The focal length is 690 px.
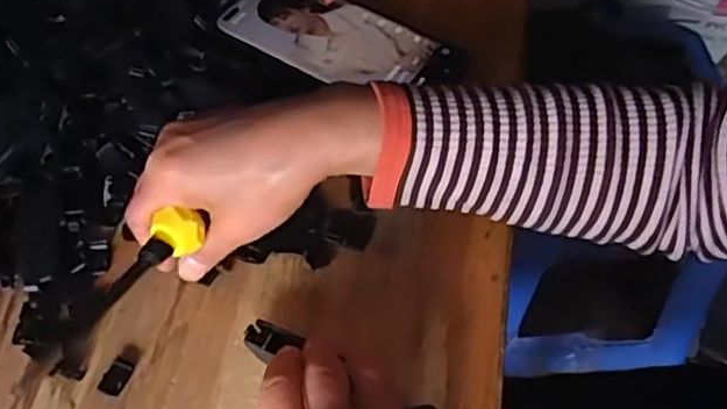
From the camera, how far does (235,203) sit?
32.6cm

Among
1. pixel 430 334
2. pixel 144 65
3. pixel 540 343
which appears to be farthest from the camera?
pixel 540 343

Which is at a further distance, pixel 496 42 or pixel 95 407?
pixel 496 42

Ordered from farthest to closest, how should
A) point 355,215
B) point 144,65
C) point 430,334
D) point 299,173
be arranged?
point 144,65, point 355,215, point 430,334, point 299,173

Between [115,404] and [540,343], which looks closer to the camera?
[115,404]

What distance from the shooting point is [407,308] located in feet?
1.207

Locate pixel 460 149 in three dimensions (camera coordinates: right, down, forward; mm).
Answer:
(45, -26, 329)

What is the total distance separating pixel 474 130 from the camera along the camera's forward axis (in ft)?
1.080

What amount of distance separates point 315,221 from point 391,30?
0.154 m

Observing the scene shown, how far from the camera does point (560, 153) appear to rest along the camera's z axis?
33.9 cm

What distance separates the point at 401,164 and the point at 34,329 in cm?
21.4

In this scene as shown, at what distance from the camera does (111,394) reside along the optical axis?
343 millimetres

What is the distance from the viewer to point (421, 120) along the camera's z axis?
0.322m

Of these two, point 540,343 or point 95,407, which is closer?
point 95,407

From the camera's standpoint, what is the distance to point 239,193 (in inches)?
12.71

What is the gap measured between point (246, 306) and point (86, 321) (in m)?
0.086

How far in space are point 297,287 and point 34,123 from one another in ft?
0.640

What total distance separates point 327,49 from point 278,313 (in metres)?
0.184

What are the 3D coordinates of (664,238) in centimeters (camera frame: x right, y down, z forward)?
(15.8, 1.8, 36.9)

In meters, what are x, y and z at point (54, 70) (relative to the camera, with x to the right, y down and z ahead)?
(-0.203, -0.088, 0.450)

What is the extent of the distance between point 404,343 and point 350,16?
0.235 metres

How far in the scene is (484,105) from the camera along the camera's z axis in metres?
0.334

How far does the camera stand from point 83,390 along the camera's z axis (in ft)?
1.137
